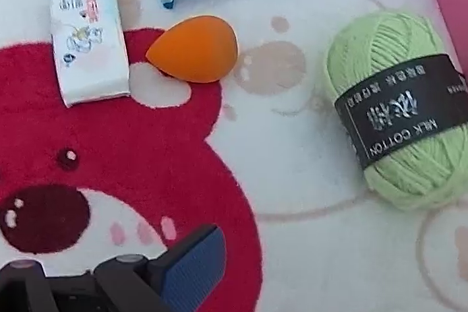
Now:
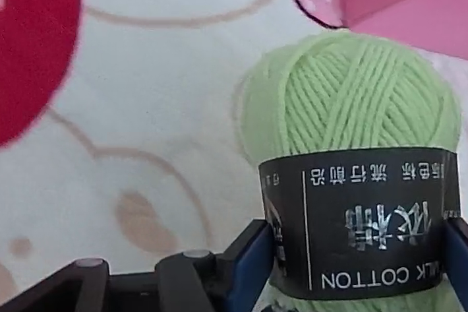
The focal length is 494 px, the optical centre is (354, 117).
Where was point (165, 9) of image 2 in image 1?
[330, 193]
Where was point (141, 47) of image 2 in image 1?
[321, 235]
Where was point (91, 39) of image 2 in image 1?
[272, 243]
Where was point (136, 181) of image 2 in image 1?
out of view
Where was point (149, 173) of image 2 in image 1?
out of view
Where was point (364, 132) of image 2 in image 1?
out of view
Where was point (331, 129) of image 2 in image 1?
out of view
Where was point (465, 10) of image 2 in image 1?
out of view
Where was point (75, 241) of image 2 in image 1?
out of view
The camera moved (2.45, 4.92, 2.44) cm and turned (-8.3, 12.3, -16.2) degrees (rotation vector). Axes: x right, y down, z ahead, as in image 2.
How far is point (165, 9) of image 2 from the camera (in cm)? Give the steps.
In image 1: (330, 193)
Lens distortion: too large to triangulate
Estimated depth ≈ 25.5 cm
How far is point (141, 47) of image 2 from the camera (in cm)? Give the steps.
In image 1: (321, 235)
Lens distortion: too large to triangulate
Estimated depth ≈ 24.3 cm
